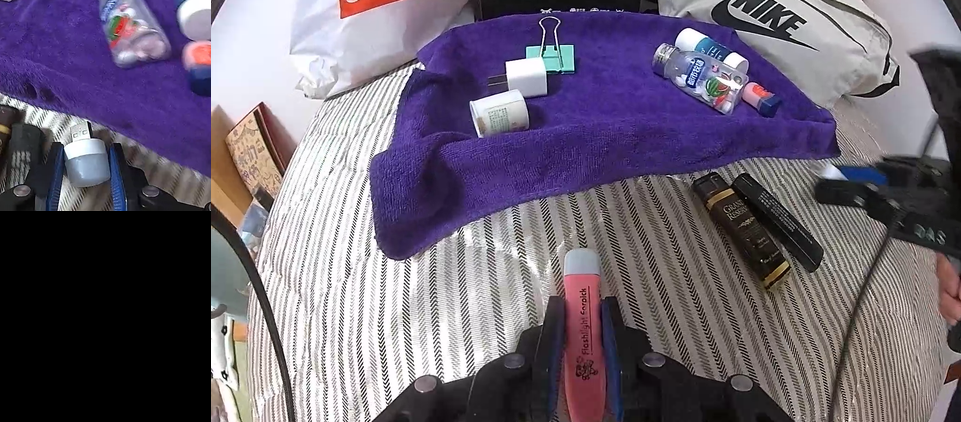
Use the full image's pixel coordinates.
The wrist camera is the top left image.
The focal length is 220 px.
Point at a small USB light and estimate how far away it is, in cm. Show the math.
Location: (85, 157)
Endpoints: (64, 157), (106, 151)
Size in pixels = sqrt((106 - 64)^2 + (157 - 151)^2) = 42 px
Real size: about 2.1 cm
Depth = focal length * real size / size in pixels = 220 * 2.1 / 42 = 11.0 cm
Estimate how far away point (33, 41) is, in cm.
17.1
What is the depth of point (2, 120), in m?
0.134
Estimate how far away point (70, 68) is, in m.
0.153
